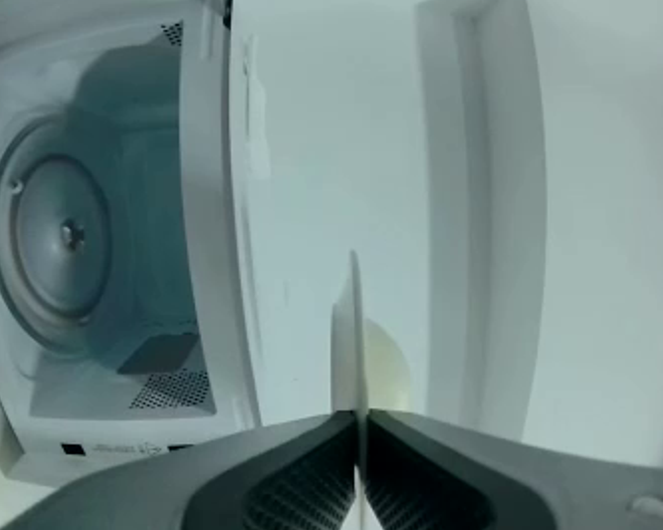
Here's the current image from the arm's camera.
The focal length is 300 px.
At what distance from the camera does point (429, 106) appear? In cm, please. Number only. 54
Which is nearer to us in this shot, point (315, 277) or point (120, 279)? point (120, 279)
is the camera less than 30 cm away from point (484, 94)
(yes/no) No
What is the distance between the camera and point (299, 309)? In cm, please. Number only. 56
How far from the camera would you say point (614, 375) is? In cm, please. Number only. 55
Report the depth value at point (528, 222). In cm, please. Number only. 48
